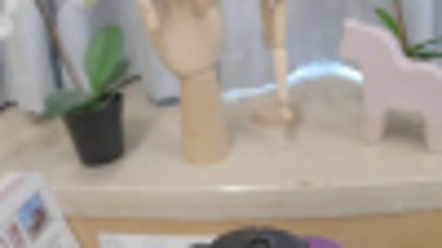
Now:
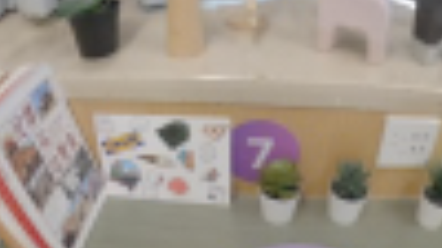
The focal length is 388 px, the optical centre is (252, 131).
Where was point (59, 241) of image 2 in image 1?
out of view
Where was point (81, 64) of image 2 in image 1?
[82, 172]
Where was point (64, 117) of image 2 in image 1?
[62, 236]
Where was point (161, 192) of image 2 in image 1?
out of view
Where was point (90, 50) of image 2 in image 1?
[91, 156]
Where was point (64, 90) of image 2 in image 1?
[60, 205]
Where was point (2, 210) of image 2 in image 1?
out of view
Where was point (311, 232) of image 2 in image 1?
out of view
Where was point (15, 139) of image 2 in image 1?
out of view
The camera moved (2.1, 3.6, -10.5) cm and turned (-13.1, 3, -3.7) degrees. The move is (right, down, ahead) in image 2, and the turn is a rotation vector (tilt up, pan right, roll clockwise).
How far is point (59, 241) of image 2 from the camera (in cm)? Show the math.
In image 1: out of view, so can't triangulate
Depth by eye ≈ 47.7 cm
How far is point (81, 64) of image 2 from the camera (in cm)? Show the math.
In image 1: (82, 172)
Lens distortion: too large to triangulate
Depth by eye ≈ 55.6 cm
